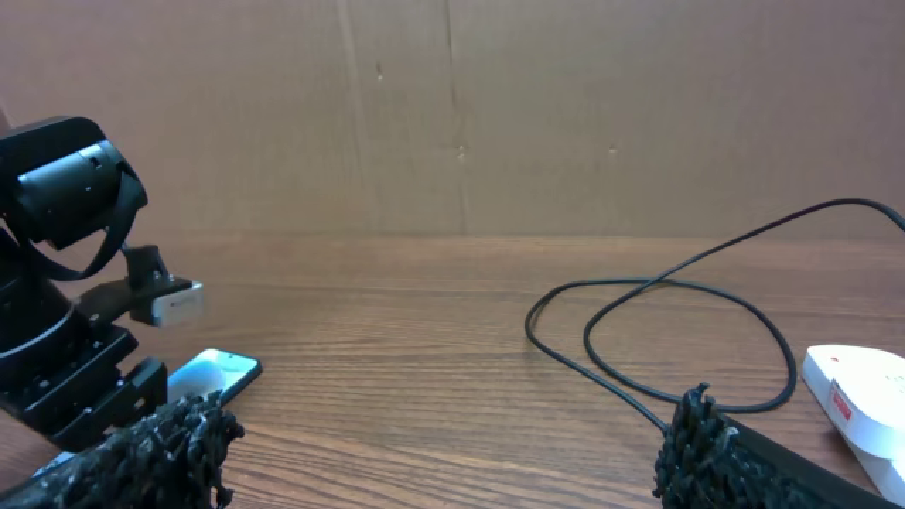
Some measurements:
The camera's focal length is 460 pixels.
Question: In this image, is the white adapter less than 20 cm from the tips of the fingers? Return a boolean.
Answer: false

